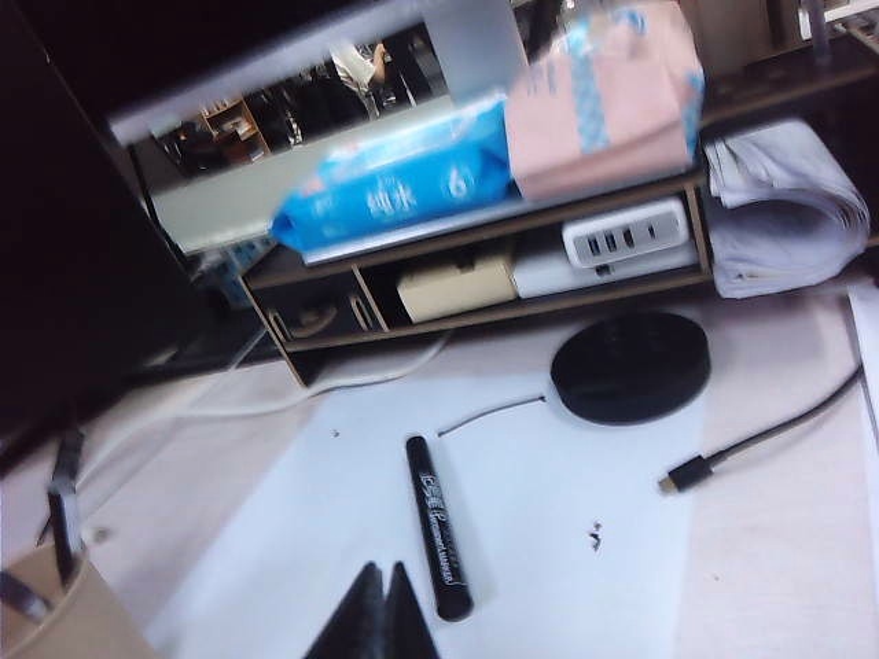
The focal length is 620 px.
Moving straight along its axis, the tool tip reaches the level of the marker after seven inches.
